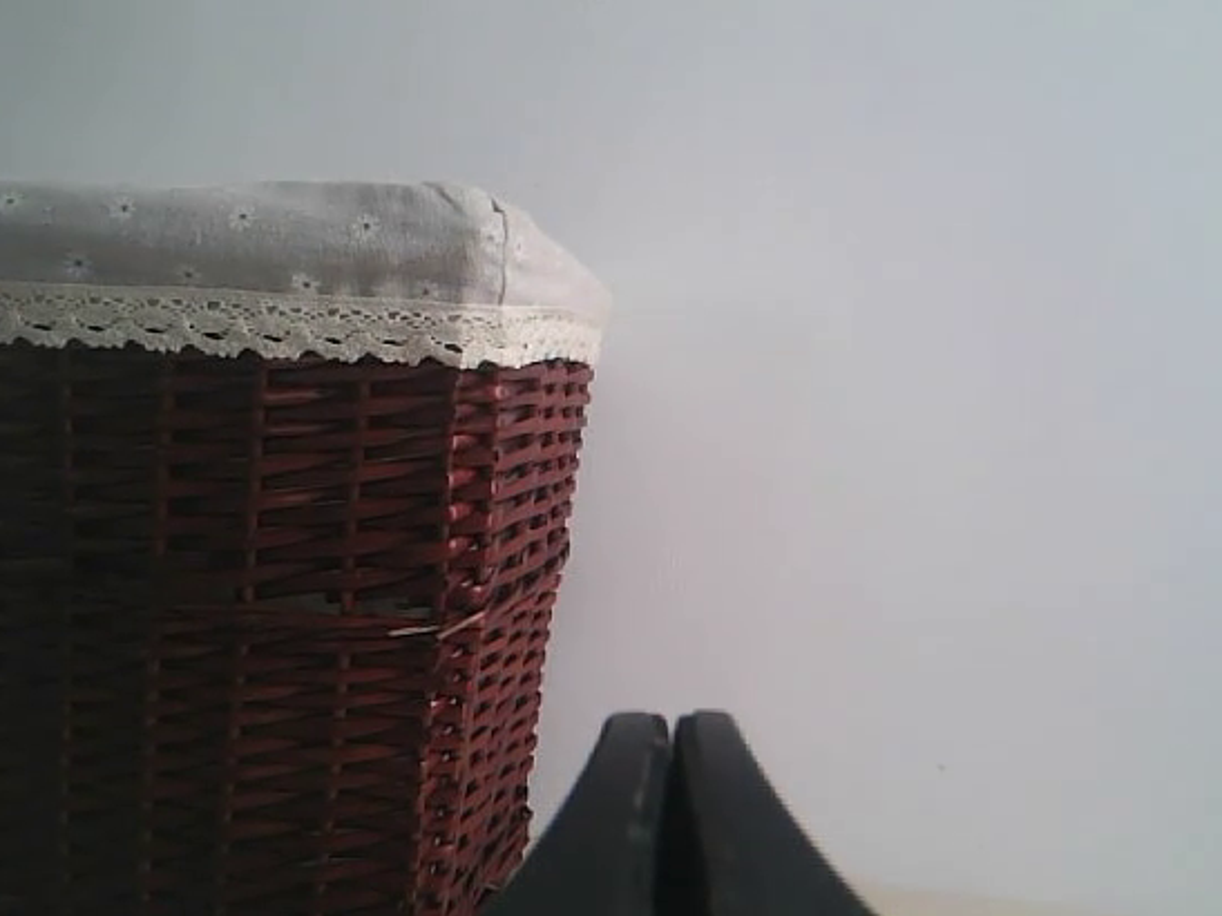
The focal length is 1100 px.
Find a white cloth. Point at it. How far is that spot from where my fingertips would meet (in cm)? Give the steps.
Where the fingertips would meet: pixel (678, 795), depth ~ 12.0 cm
White cloth: pixel (278, 271), depth ~ 41.5 cm
Ahead = object depth - fingertip depth = 41.5 - 12.0 = 29.5 cm
Right of the fingertips ~ -14.6 cm
Down from the fingertips ~ -11.4 cm
Total distance = sqrt(ahead**2 + right**2 + down**2) = sqrt(29.5**2 + (-14.6)**2 + (-11.4)**2) = 34.8 cm
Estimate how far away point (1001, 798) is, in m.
0.670
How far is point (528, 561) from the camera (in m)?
0.530
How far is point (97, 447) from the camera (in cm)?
44.4
